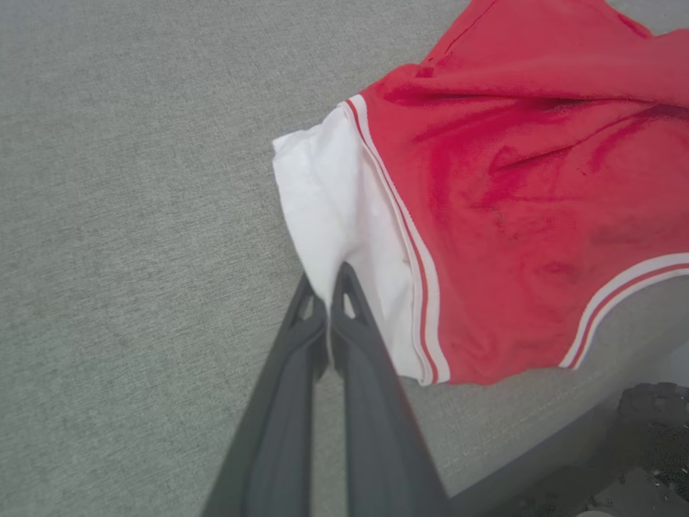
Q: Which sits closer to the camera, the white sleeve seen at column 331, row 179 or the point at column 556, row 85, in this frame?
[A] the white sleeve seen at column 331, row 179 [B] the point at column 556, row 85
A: [A] the white sleeve seen at column 331, row 179
